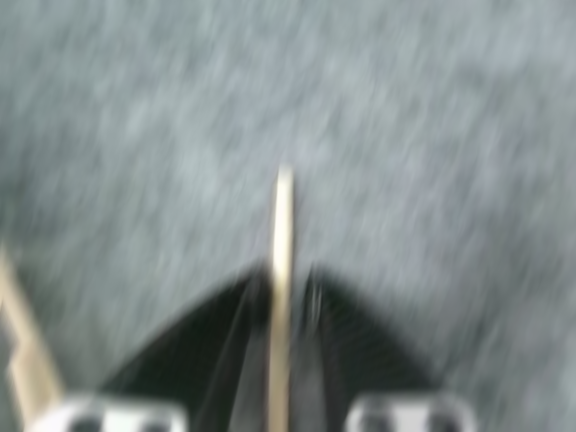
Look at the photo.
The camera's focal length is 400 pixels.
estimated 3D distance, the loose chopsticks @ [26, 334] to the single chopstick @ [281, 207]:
7.8 centimetres
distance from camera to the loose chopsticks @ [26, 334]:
11.1 centimetres
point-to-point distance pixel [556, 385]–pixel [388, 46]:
11.8 centimetres
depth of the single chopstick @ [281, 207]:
12.1 centimetres
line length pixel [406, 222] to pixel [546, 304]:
5.0 centimetres
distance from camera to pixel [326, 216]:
12.5 centimetres
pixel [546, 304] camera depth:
12.6 centimetres
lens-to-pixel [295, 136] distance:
12.7 centimetres
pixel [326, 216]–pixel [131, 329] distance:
6.7 centimetres
